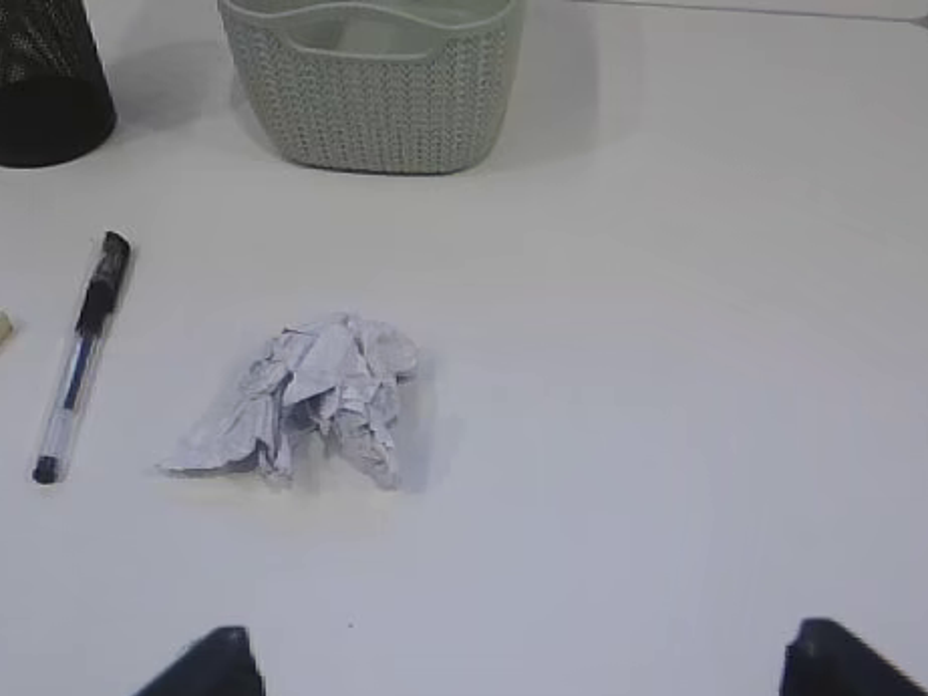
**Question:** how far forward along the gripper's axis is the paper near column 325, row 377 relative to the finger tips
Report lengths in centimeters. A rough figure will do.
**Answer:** 27

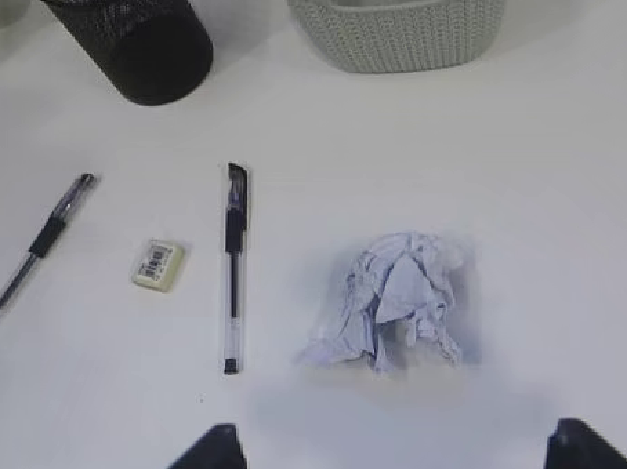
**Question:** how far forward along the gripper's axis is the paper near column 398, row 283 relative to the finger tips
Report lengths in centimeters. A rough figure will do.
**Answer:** 25

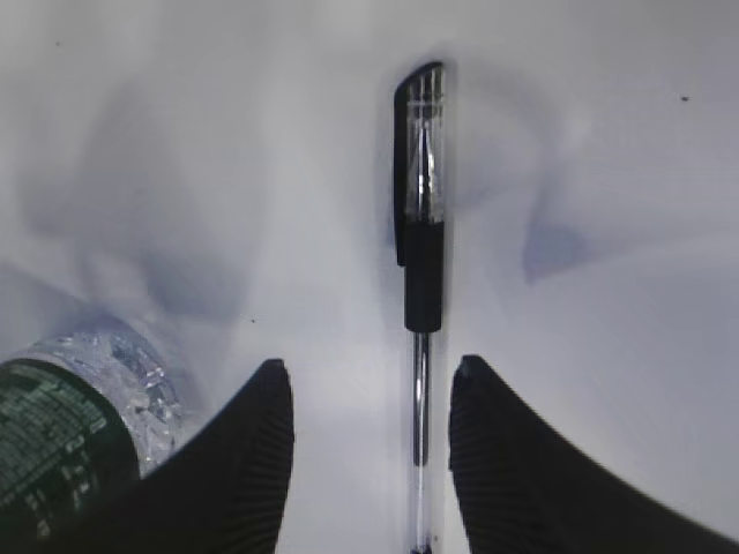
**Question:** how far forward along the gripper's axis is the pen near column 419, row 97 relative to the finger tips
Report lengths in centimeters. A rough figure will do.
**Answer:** 4

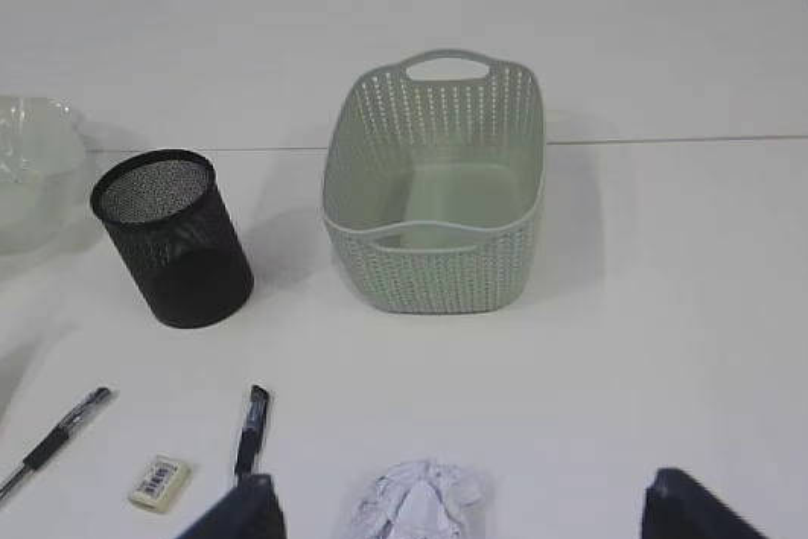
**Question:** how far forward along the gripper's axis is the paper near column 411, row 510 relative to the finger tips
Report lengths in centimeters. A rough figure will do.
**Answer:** 23

